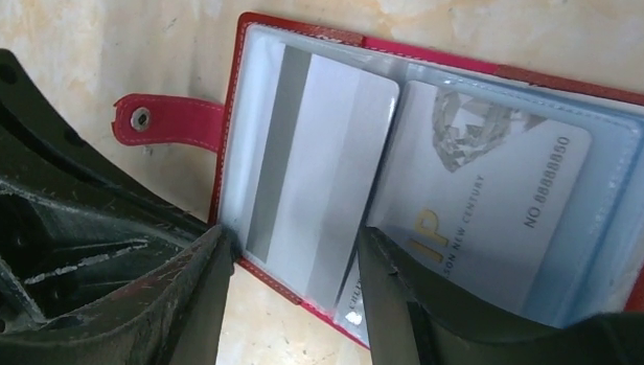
From the lens, point 599,134 is about 0.108 metres away.
Point 411,237 sits 0.142 metres from the camera.
When point 454,298 and point 514,58 are compared by distance to the camera, the closer is point 454,298.
In this image, the depth of point 479,137 is roughly 0.125 metres.
Between point 576,257 and point 158,77, the one lying at greater depth is point 158,77.
